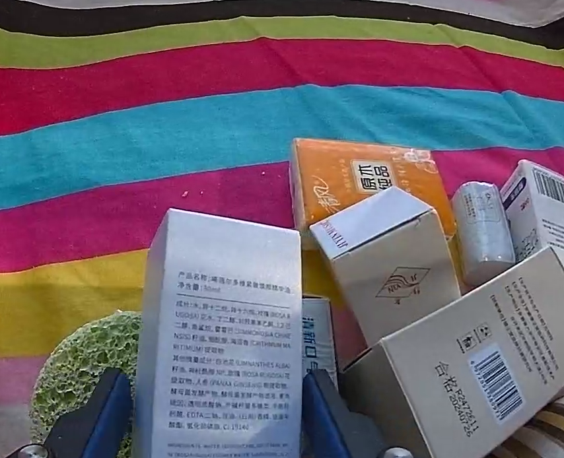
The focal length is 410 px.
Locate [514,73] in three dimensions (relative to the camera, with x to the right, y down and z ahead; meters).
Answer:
(0.227, -0.151, 0.325)

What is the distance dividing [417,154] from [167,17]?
237mm

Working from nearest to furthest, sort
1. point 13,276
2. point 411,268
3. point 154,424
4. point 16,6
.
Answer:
1. point 154,424
2. point 411,268
3. point 13,276
4. point 16,6

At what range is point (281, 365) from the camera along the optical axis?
0.347ft

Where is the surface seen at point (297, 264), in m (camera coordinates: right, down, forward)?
(0.005, 0.010, 0.120)

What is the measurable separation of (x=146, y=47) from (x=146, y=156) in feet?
0.384

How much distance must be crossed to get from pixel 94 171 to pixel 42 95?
0.092m

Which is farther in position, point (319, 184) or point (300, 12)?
point (300, 12)

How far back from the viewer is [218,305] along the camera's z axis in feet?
0.342

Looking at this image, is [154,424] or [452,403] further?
[452,403]

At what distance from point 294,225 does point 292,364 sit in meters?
0.096

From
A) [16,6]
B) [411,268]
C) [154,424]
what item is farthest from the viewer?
[16,6]

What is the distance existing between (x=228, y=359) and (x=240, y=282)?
0.021 metres

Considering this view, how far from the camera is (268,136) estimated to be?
22.8 cm

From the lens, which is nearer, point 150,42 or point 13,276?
point 13,276

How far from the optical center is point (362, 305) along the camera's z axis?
133 mm

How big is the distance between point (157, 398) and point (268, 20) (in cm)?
30.9

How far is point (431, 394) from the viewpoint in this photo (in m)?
0.108

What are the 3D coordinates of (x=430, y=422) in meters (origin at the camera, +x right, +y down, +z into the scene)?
(0.045, 0.054, 0.104)

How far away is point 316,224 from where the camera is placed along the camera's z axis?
0.161 metres

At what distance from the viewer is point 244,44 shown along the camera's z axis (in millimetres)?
283

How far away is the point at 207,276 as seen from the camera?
0.345 ft

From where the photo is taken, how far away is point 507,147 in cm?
25.4
